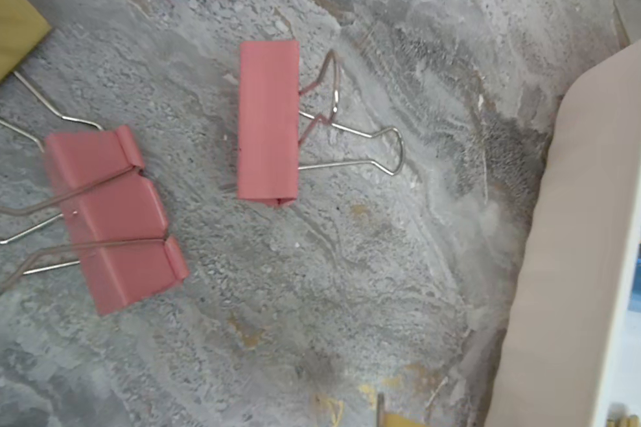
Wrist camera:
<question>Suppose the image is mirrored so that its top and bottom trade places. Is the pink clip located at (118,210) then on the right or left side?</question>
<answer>Left</answer>
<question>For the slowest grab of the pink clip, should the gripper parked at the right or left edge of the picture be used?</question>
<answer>Right</answer>
